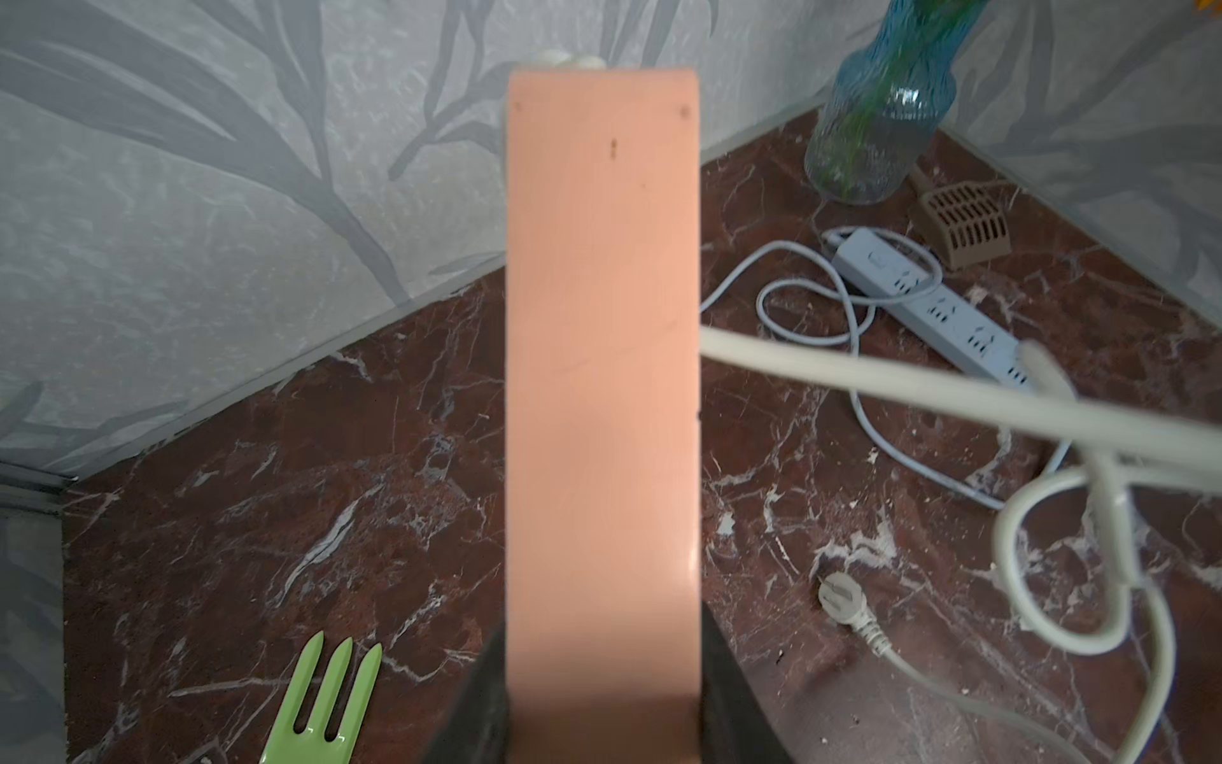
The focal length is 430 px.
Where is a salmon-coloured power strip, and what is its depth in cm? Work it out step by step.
Location: (604, 131)
Edge pixels: (506, 417), (697, 417)
Size in the image = 697 − 506 = 191 px
Physical size ≈ 3.0 cm
Distance from the camera = focal length × physical size ÷ size in the image = 430 × 3.0 ÷ 191 = 6.8 cm
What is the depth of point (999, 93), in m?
0.600
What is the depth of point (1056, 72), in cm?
54.3
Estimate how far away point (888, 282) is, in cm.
45.4
